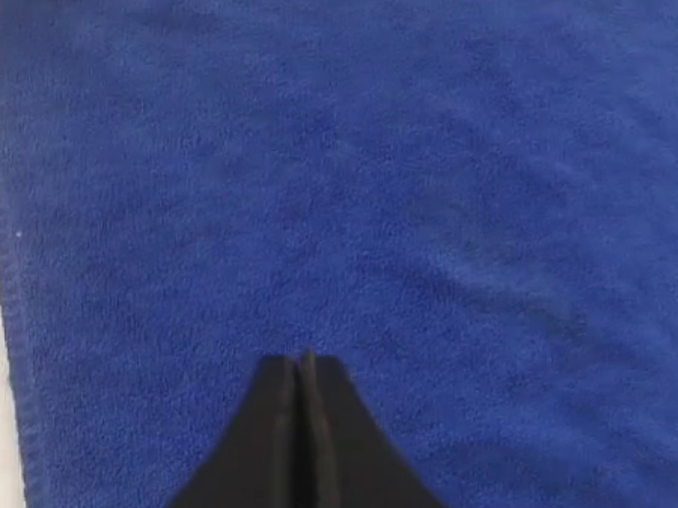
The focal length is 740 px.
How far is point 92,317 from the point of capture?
219mm

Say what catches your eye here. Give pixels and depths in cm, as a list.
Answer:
- towel (412, 156): 26.6 cm

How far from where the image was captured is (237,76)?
26.4 cm

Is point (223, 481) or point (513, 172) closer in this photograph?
point (223, 481)

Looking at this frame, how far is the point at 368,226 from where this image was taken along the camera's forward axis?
0.25 metres

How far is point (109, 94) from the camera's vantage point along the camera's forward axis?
0.25m

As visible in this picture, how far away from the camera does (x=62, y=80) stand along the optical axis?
0.25m

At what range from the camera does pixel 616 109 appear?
29.0 centimetres

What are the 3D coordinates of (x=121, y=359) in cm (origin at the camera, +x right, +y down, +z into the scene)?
(-6.4, 3.1, 21.6)

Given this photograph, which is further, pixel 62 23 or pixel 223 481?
pixel 62 23

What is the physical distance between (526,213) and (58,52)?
0.17 m

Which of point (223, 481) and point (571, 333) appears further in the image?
point (571, 333)

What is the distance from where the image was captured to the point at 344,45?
278 mm

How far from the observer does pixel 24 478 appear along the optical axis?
19.9 centimetres

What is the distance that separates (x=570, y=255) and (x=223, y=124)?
12.8 centimetres

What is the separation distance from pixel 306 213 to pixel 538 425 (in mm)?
98

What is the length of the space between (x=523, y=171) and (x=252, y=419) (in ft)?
0.66

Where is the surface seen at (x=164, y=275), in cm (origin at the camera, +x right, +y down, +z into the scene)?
(-5.5, 0.7, 23.0)
